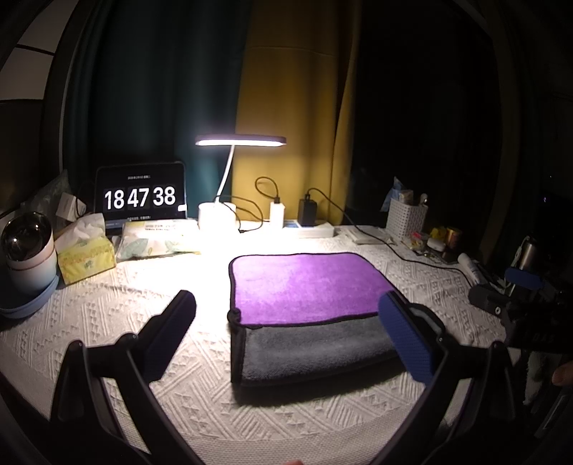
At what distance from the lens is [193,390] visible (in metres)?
0.170

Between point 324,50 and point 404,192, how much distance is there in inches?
18.05

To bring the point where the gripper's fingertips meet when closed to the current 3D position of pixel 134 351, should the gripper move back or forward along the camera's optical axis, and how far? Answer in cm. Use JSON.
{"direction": "back", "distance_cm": 7.6}

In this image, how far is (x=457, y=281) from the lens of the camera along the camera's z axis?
0.397 meters

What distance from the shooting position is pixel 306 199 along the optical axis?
1.844 ft

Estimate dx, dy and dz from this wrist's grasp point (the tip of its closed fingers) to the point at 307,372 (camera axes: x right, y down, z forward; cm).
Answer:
(2.3, 11.3, 6.4)

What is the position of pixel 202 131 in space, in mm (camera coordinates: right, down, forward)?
(-207, -249, 477)

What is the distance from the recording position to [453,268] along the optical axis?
1.414ft

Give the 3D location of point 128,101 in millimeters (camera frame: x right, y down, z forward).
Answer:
(-416, -346, 393)

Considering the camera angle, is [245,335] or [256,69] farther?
[256,69]

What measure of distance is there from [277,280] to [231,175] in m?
0.324

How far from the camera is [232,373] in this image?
18.4cm

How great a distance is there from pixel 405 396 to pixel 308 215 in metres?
0.468

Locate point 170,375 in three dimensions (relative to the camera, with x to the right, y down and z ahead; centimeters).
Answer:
(-12.7, 15.8, 17.8)

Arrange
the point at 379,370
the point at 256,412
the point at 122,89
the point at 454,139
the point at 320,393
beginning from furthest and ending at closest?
1. the point at 454,139
2. the point at 122,89
3. the point at 379,370
4. the point at 320,393
5. the point at 256,412

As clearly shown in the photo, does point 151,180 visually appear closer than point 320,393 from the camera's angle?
No

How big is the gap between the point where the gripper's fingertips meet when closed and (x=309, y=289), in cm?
24.4

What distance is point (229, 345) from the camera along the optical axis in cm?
23.9

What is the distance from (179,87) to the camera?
1.377ft

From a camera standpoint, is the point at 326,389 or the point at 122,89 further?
the point at 122,89

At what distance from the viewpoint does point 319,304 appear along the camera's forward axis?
1.073 ft

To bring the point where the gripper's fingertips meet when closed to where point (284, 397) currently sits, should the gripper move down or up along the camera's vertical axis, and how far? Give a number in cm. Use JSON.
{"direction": "down", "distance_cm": 13.7}

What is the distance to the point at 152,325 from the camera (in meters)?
0.069

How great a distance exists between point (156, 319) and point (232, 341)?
19.4 centimetres

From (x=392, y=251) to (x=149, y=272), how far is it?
56.8 centimetres

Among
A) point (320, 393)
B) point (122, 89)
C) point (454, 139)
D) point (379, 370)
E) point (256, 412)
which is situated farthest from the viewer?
point (454, 139)

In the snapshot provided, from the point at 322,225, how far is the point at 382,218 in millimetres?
245
